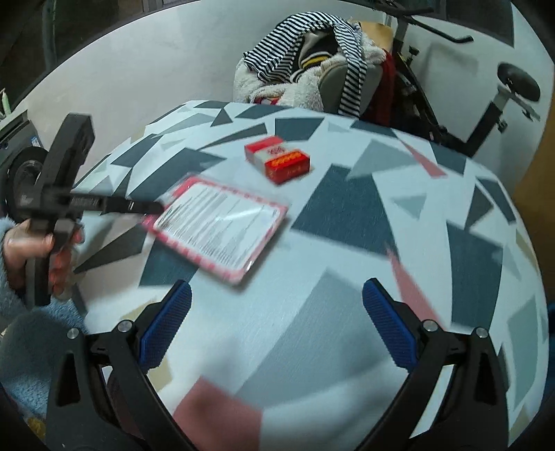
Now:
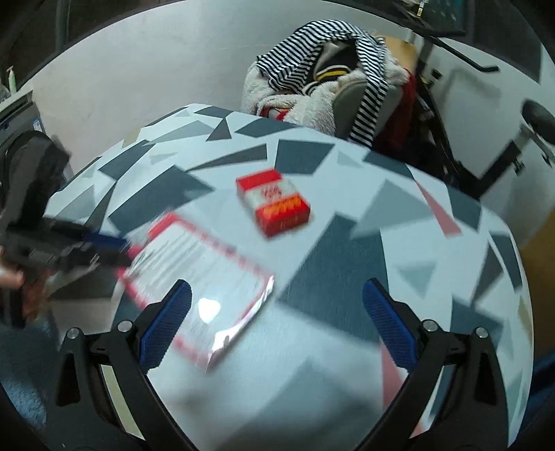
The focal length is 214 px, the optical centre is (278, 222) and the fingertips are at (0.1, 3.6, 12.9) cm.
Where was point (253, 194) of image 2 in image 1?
[261, 154]
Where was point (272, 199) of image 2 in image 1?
[278, 155]
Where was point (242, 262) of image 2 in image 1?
[259, 200]
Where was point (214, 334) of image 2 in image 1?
[242, 255]
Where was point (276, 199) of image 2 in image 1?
[281, 154]
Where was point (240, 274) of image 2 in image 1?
[259, 208]
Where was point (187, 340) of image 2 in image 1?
[219, 263]
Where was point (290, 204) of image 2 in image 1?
[293, 156]
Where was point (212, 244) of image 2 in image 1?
[232, 192]
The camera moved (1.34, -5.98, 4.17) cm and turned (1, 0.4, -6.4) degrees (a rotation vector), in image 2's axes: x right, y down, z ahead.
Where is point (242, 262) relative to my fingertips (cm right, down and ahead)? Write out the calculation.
In image 1: (259, 200)
Lens distortion: small
Corrected for the turn = (259, 200) rotated by (-1, -0.4, 6.4) degrees = (260, 202)
Parallax in y = 202 - 262 = -60 px
Pixels from centre = 202 - 222 = -20 px
Depth = (focal length * move down - pixels from centre * move ahead) / parallax = (214 * (-5.98) - (-20) * 4.17) / (-60) = (-1279.72 - (-83.4)) / (-60) = -1196.32 / (-60) = 19.9 cm
Right of the camera = (x - centre x) * depth / focal length = (242 - 278) * 19.9 / 214 = -3.3 cm
Down from the camera = (y - centre y) * depth / focal length = (262 - 222) * 19.9 / 214 = 3.7 cm
Offset = (right, down, depth) - fingertips = (-3.3, 3.7, 19.9) - (0.1, 3.6, 12.9) = (-3.4, 0.1, 7.0) cm
Would closing now pinch that exact spot? no
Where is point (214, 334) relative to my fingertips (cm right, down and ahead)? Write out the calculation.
In image 1: (242, 255)
Lens distortion: too large to triangulate
Depth by eye: about 14.6 cm
Right of the camera: about -5.0 cm
Down from the camera: about 8.9 cm
Offset = (right, down, depth) - fingertips = (-5.0, 8.9, 14.6) - (0.1, 3.6, 12.9) = (-5.1, 5.3, 1.7) cm
Would closing now pinch that exact spot? no
